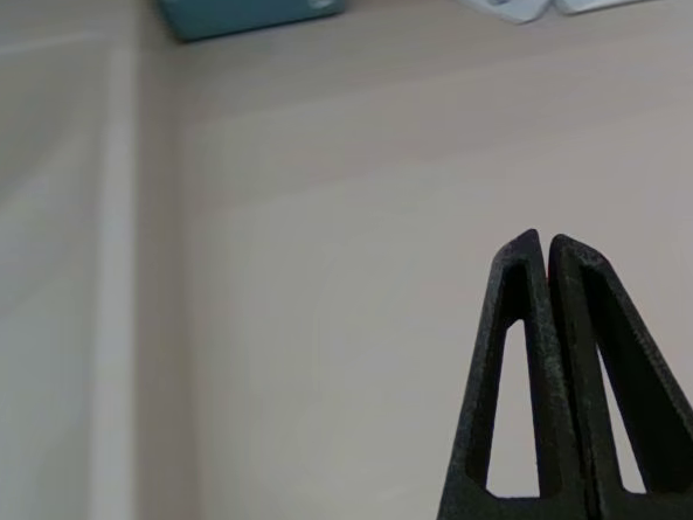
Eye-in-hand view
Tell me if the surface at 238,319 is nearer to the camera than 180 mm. no
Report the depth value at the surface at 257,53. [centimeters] 50.9 cm
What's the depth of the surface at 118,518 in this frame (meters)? 0.264 m
